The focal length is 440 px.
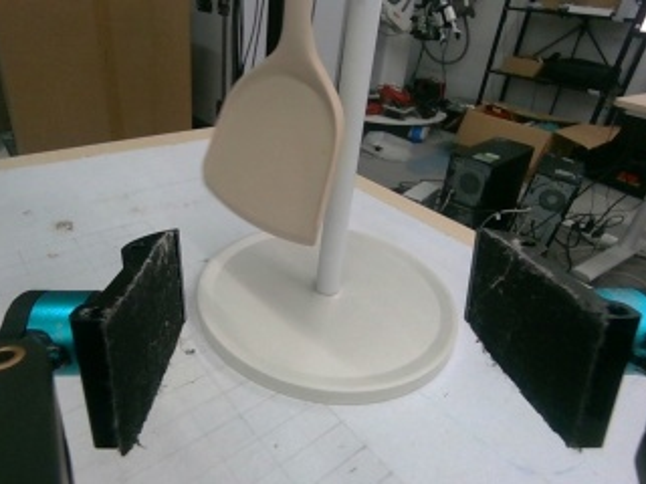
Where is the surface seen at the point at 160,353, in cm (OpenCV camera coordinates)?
(-3.2, 2.2, 8.4)

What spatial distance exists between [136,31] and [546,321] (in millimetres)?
2033

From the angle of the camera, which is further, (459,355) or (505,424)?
(459,355)

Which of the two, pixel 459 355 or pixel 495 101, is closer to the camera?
pixel 459 355

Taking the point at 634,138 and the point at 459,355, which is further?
the point at 634,138

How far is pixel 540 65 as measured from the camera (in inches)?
111.88

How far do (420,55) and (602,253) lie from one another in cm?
225.6

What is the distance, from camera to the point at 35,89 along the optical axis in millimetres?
1590

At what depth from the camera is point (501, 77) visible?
3230mm

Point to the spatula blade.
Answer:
(277, 142)

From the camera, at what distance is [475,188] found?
5.547 ft

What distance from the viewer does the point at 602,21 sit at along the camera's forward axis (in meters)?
2.761

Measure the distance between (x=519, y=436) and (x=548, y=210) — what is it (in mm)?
1583

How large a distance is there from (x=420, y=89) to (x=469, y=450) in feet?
10.819

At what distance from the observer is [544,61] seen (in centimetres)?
286.6

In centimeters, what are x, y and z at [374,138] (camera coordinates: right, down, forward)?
(32.6, -67.4, 289.0)

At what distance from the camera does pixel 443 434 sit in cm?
27.2

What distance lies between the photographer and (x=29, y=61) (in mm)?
1536
